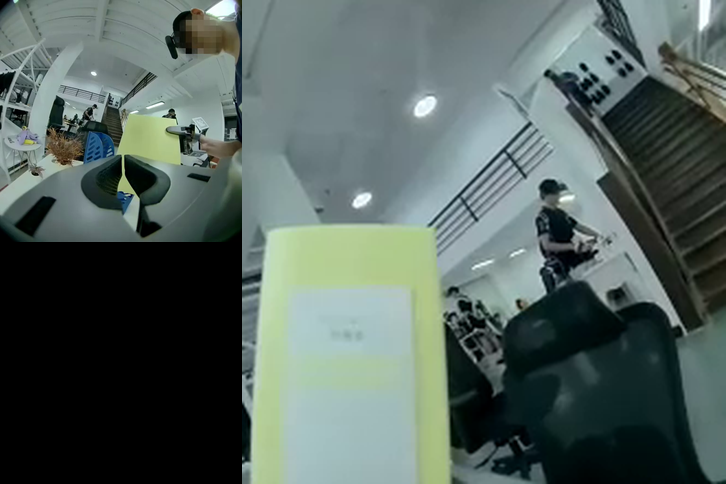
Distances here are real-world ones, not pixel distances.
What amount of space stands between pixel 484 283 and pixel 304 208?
6845mm

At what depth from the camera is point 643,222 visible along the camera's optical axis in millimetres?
2494

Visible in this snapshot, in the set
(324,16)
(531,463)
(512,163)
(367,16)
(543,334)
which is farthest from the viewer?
(512,163)

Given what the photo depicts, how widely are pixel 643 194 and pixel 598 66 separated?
175.84 inches

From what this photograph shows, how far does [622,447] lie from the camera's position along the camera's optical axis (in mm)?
806

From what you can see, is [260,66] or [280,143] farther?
[280,143]

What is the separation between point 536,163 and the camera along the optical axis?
21.854ft

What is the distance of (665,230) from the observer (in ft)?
10.71

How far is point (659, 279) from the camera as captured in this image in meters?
2.44

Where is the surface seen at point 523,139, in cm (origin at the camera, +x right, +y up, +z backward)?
(81.7, 201.1, -674.4)

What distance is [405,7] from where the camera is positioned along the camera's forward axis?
457.2cm

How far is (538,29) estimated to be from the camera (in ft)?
21.36

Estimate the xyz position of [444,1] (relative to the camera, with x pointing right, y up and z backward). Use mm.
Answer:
(-386, 3923, -4956)

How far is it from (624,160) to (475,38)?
374.6cm

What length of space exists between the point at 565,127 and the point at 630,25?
2.44 metres

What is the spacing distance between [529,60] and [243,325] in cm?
735.8

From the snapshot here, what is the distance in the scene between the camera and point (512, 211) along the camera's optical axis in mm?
6907

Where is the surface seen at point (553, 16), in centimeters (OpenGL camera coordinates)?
(158.5, 435.4, -625.5)

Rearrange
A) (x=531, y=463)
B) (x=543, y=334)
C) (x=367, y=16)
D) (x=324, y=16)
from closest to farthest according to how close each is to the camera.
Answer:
(x=543, y=334)
(x=324, y=16)
(x=531, y=463)
(x=367, y=16)

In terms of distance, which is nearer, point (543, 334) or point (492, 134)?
point (543, 334)

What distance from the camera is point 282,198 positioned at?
1.55 metres

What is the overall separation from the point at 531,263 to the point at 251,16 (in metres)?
7.20

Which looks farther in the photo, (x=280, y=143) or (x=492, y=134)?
(x=492, y=134)
